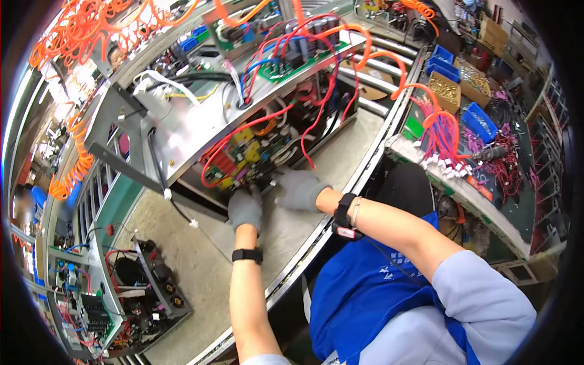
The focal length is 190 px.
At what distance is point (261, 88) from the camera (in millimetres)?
284

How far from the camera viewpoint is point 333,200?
350 mm

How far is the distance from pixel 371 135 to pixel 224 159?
417 millimetres

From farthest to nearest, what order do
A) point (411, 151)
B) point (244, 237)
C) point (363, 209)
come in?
1. point (411, 151)
2. point (244, 237)
3. point (363, 209)

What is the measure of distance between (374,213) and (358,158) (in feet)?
0.758

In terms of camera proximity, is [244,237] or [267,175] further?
[267,175]

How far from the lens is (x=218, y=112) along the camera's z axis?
305mm

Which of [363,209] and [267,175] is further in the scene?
[267,175]

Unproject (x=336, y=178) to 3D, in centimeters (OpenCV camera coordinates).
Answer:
(12.3, 1.0, 47.2)

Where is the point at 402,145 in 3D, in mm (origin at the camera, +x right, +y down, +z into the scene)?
(312, -81, 444)

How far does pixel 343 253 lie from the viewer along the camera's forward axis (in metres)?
0.490

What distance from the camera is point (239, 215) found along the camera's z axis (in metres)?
0.374

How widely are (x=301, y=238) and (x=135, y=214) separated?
0.678 meters

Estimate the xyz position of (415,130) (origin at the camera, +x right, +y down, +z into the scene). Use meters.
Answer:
(0.373, -0.130, 0.449)

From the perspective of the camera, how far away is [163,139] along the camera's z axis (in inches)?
11.79

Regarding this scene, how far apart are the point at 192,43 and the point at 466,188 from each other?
1931mm

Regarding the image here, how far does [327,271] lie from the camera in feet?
1.508

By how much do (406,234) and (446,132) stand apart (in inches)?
16.35

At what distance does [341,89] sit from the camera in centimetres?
50.4

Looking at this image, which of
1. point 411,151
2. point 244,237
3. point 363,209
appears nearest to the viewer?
point 363,209

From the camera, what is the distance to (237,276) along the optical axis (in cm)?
30.0

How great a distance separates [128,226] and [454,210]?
1.445m
